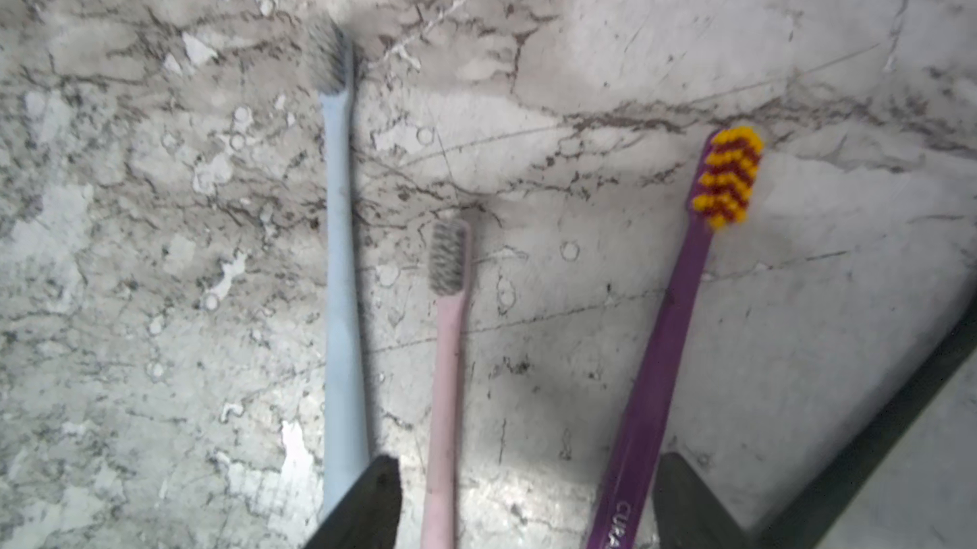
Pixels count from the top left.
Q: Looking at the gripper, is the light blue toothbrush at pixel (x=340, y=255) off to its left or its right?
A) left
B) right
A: A
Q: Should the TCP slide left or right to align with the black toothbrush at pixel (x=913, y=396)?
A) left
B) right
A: B
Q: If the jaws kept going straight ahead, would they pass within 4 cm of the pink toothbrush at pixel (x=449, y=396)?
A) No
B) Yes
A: B
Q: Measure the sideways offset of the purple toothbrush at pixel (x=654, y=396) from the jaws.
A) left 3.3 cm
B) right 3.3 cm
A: B
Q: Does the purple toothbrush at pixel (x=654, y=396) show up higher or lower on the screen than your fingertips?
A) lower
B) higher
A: B
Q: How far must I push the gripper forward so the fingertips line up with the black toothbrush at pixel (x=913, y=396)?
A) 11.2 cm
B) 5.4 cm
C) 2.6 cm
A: C
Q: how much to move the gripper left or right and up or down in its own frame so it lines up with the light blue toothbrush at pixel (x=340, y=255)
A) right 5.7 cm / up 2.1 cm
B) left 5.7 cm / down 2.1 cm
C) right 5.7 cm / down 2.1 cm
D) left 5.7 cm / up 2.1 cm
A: D
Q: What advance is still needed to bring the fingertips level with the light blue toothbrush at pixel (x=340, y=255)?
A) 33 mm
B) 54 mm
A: B
